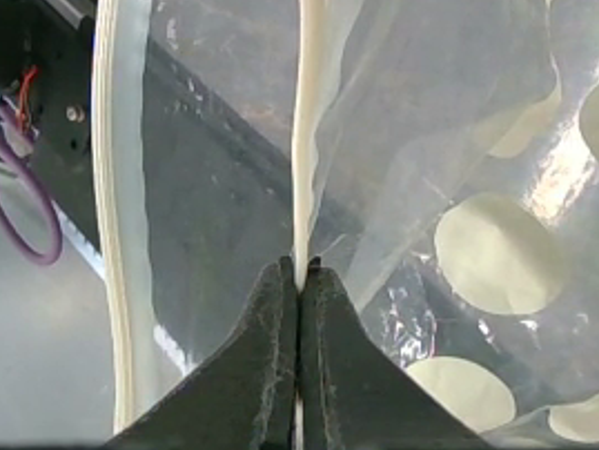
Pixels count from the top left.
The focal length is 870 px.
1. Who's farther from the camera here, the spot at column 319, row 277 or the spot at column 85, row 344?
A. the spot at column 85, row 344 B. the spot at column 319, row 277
A.
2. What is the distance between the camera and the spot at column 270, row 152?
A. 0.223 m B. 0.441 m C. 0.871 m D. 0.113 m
B.
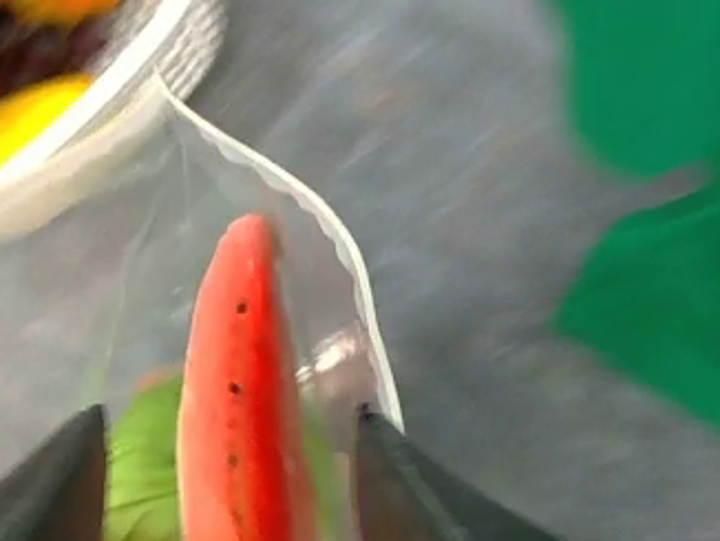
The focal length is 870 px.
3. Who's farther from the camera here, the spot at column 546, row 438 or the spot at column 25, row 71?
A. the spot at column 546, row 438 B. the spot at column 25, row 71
B.
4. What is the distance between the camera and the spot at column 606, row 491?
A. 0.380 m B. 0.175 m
A.
